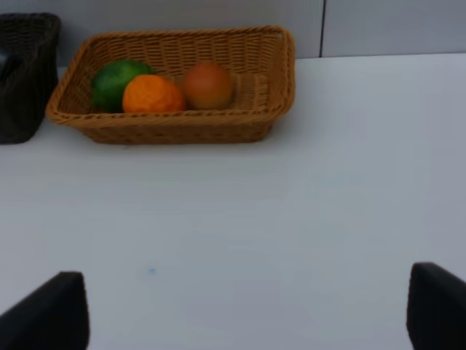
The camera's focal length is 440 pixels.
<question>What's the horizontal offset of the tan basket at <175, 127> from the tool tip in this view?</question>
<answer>Left: 0.059 m</answer>
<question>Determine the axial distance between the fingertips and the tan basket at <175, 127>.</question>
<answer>Approx. 0.399 m</answer>
